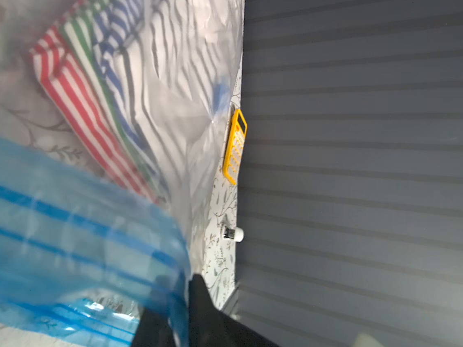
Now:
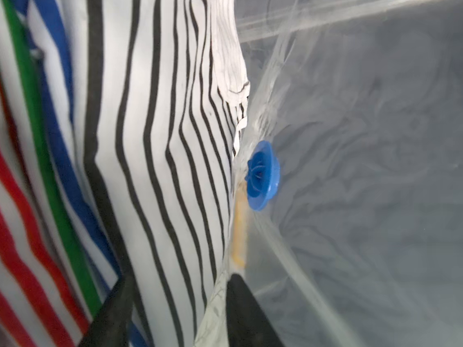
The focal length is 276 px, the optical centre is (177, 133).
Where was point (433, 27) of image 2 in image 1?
out of view
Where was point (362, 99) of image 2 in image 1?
[363, 44]
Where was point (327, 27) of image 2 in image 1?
out of view
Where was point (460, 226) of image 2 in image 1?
[432, 162]
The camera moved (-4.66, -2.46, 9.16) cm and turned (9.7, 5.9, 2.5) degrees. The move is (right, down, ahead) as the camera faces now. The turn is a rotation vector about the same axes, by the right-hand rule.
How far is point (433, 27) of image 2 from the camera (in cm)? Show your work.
Match in image 1: out of view, so can't triangulate
Estimated depth ≈ 54.7 cm
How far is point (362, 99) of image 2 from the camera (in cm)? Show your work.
Match in image 1: (363, 44)
Lens distortion: small, but non-square pixels can throw off triangulation
Estimated depth ≈ 56.7 cm
